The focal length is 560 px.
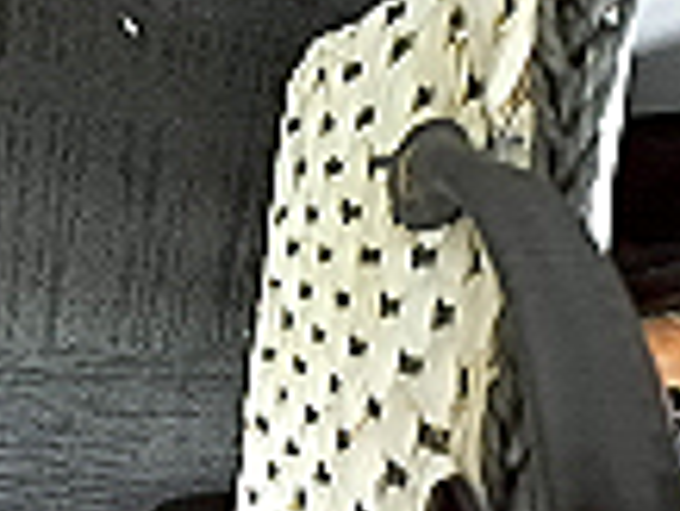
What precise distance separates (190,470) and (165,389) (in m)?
0.075

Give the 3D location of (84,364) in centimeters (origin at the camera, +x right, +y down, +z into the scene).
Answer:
(-18.2, 7.8, 41.7)

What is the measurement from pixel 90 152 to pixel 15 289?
0.104 m

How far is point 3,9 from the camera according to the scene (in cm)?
36.1

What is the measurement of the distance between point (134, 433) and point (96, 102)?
0.796 ft

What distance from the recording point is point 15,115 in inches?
14.69

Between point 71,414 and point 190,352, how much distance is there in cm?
9.1

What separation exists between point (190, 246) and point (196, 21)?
0.158 metres

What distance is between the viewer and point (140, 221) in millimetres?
412

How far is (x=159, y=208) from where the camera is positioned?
415 millimetres

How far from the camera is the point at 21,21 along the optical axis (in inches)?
14.37

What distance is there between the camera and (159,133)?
0.406 meters

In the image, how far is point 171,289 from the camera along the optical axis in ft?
1.407

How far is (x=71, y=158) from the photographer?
0.389 meters

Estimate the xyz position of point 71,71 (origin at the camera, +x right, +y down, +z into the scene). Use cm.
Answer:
(-17.2, -11.9, 38.0)

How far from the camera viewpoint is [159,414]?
44.4 centimetres

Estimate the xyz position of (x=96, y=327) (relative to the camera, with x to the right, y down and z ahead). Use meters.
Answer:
(-0.172, 0.051, 0.415)

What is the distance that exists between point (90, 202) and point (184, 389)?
157 millimetres
